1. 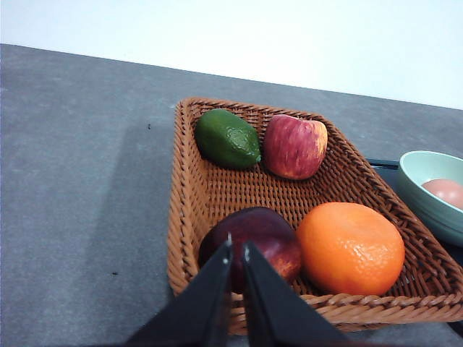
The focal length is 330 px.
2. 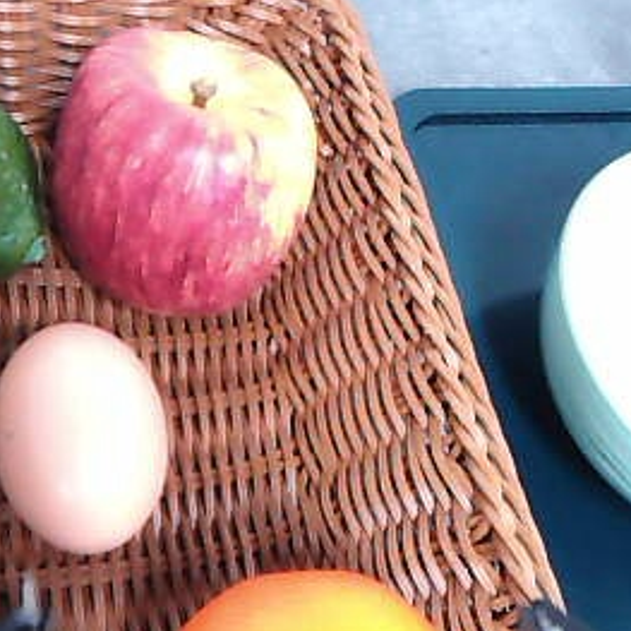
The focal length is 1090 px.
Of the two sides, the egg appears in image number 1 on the right.
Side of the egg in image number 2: left.
